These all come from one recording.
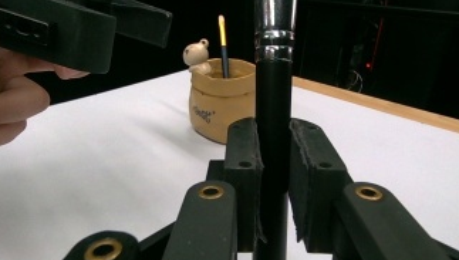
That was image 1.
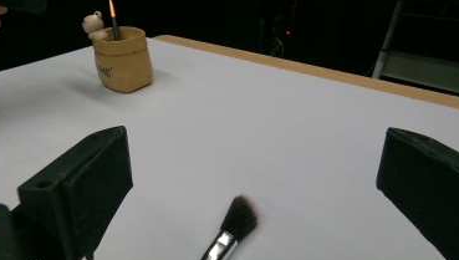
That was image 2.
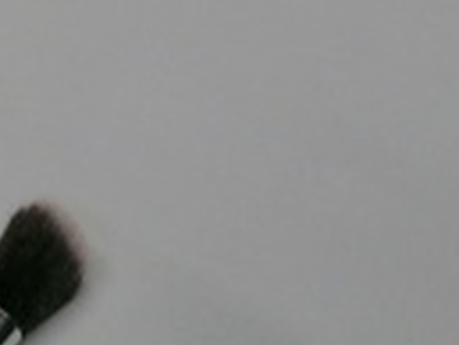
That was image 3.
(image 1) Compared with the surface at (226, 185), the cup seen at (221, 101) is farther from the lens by 24.9 centimeters.
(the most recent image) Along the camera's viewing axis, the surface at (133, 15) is 31.3 centimeters out.
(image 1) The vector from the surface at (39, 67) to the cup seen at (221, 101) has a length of 16.1 centimeters.
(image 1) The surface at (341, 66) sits 176.7 centimeters from the camera.
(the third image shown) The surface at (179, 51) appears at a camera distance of 29.7 centimeters.
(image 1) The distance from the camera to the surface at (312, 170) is 7.3 centimeters.
